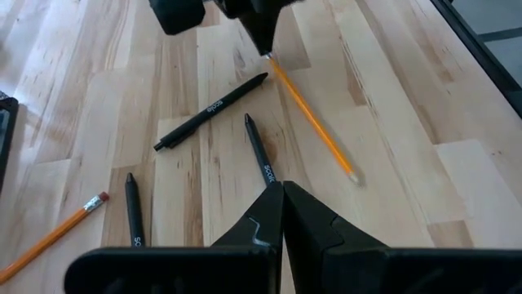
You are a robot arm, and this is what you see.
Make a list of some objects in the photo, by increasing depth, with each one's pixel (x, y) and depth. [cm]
black pen: [267, 172]; 23.4 cm
black pen: [132, 195]; 23.6 cm
black pen: [174, 138]; 26.0 cm

